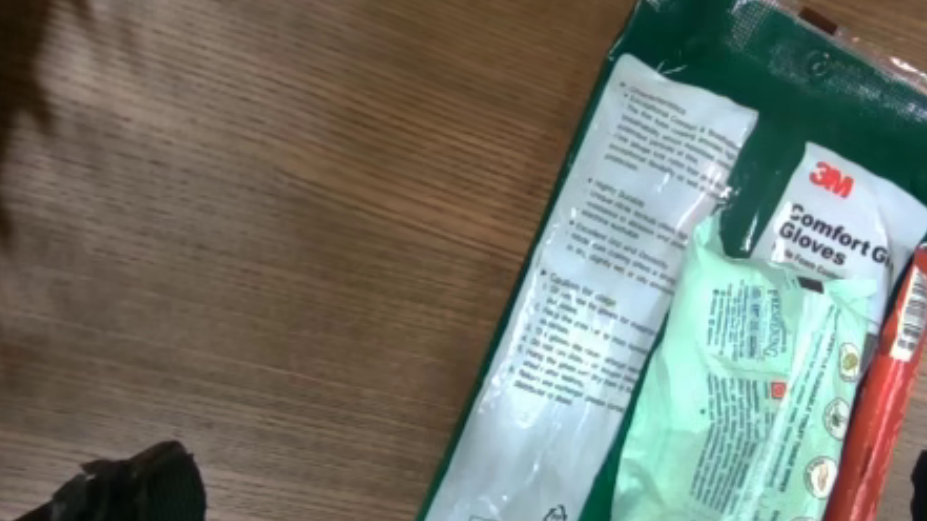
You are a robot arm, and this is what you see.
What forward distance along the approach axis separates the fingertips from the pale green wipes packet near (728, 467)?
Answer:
0.079 m
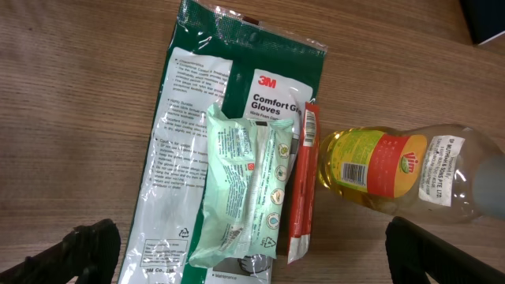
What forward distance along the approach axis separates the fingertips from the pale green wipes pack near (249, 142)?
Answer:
0.104 m
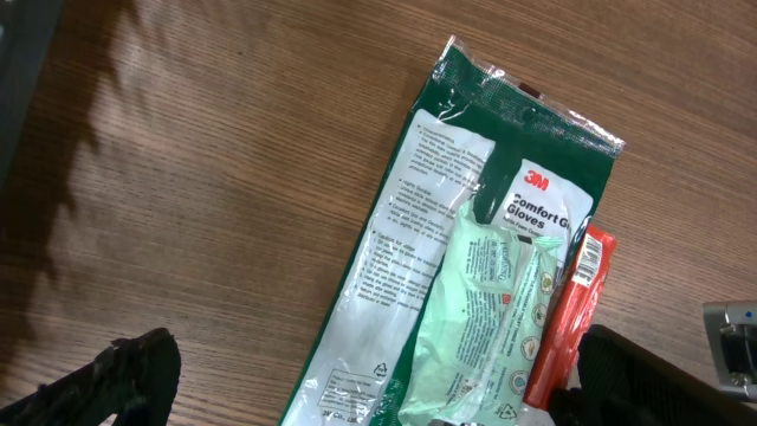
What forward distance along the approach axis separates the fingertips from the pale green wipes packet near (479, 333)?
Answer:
0.081 m
